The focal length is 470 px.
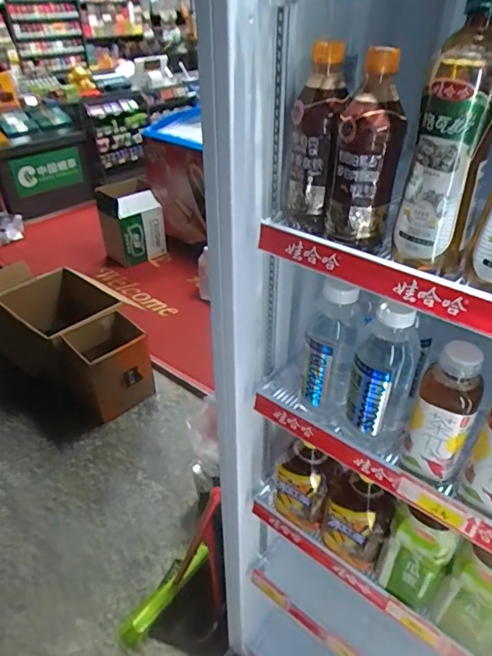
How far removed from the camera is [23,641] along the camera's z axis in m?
1.52

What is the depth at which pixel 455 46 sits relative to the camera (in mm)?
360

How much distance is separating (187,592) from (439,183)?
4.934ft

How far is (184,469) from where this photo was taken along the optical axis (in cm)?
207.1

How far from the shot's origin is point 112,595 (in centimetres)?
162.0

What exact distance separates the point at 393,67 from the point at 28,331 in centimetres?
244.6

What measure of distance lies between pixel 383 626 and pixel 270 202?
1116 mm

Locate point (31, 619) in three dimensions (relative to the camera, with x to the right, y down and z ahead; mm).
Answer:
(-712, 968, 1571)

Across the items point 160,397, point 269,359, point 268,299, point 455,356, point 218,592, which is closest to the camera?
point 455,356

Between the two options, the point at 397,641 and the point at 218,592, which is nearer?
the point at 397,641

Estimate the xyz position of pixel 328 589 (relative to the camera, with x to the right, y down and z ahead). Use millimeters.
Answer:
(214, 678, 1229)

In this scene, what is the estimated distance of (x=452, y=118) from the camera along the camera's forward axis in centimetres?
37.0

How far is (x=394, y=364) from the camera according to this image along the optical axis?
20.98 inches

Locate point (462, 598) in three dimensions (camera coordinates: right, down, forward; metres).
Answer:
(0.285, 0.355, 0.623)

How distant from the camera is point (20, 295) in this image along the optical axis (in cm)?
266.7

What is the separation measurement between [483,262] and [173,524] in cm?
176.7

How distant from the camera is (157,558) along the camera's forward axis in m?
1.79

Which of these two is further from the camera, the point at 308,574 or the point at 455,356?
the point at 308,574

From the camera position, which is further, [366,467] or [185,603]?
[185,603]

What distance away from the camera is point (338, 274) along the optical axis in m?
0.49

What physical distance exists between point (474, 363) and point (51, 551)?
6.046ft

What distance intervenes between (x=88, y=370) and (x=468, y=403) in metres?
1.90

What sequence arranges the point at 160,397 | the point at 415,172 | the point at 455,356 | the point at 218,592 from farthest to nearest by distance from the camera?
the point at 160,397 > the point at 218,592 > the point at 455,356 > the point at 415,172
